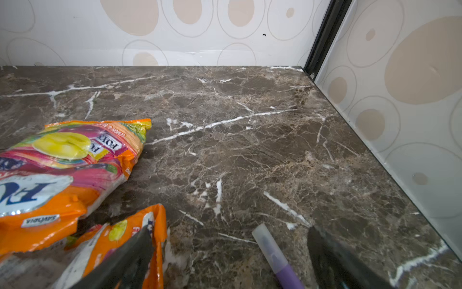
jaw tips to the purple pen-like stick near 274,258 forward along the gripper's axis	2.3cm
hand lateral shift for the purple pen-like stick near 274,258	right by 3.8cm
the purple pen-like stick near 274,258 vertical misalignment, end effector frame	down by 6.0cm
